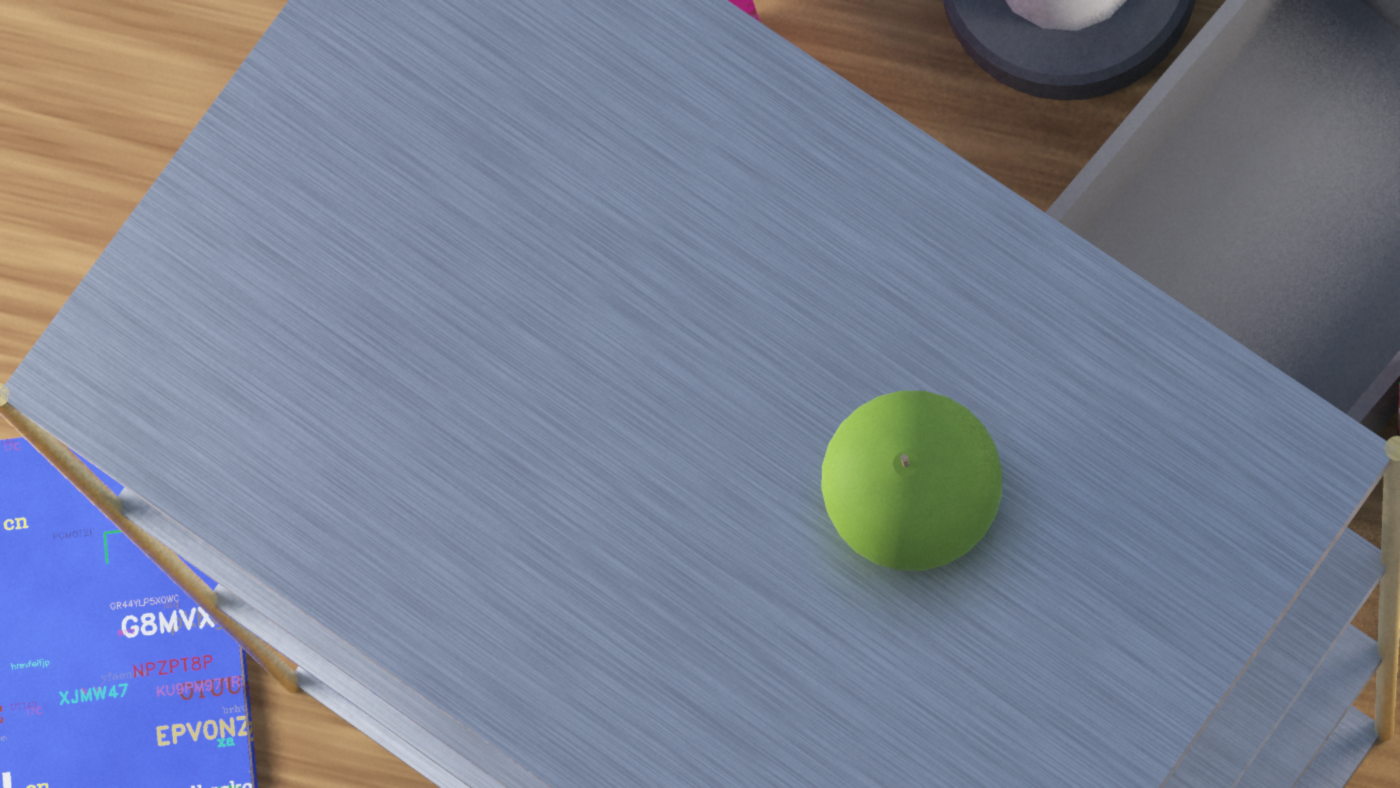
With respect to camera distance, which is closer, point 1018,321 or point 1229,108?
point 1018,321

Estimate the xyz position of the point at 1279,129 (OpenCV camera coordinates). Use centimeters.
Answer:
(27.3, -12.5, 284.1)

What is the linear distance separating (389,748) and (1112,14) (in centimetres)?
48.3

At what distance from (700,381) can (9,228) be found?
31.18 inches

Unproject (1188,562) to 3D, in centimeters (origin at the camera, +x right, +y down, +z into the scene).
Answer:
(17.4, 6.0, 215.1)

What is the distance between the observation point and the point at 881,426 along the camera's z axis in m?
2.12

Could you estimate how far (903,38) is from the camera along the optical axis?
2.87 m

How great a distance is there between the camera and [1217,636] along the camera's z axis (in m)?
2.14

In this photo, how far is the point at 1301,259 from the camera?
2827 millimetres

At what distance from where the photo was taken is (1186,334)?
2.17m

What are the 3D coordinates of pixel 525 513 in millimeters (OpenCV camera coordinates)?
(-63, 43, 2180)

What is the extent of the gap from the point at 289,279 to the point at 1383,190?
782mm

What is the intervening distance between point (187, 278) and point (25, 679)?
0.66 meters

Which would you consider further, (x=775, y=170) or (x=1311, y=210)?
(x=1311, y=210)

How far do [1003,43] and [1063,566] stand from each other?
0.71 m

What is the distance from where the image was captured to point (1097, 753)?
214.0 cm

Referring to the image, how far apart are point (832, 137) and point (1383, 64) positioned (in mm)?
703

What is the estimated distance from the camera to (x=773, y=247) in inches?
86.27

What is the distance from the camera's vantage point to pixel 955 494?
2.11 metres

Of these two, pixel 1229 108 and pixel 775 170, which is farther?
pixel 1229 108

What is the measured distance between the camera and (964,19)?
283.5cm
